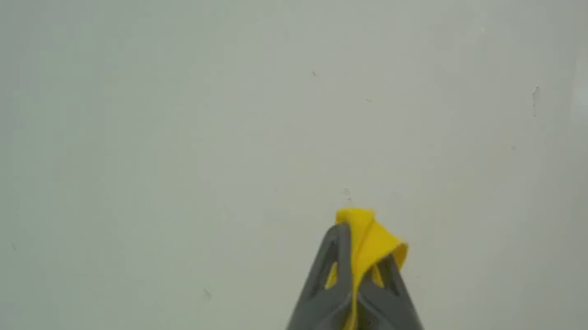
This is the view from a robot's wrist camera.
What's the length of the vector from the spot at pixel 322,198 to the spot at pixel 83,289? [millimetres]
=> 278 millimeters
Checking: how far is the spot at pixel 152,213 from the spot at pixel 538,293? [millimetres]
=> 559 millimeters
Estimate depth: the spot at pixel 219,65. [millimetres]
=> 518 millimeters
Does the camera see the spot at pixel 434,268 at a greater distance than the spot at pixel 83,289? Yes or no?
=> Yes
Give me the range from the camera to the spot at pixel 139,184. [millimetres]
=> 487 millimeters
Which one is closer up, the spot at pixel 538,293 or the spot at pixel 152,213?
=> The spot at pixel 152,213
Check whether the distance from the camera to the spot at pixel 322,198 is below 900 millimeters. Yes or no?
=> Yes
